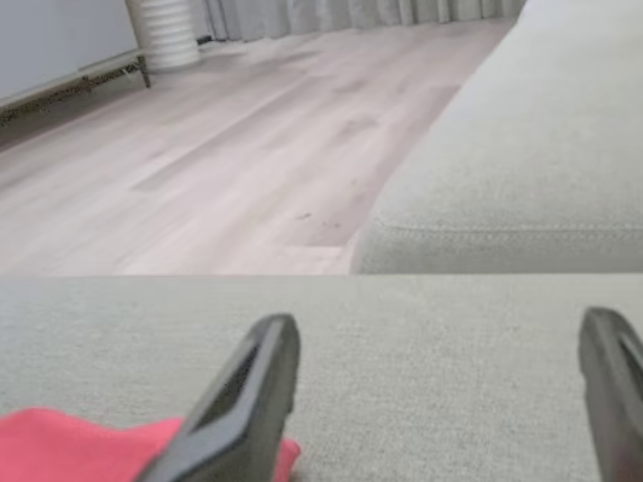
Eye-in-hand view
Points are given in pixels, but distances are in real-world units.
point-to-point distance point (259, 245)–point (278, 242) ... 0.04 meters
point (255, 115) or point (216, 93) in front ... point (255, 115)
camera range to point (474, 401) ... 0.27 meters
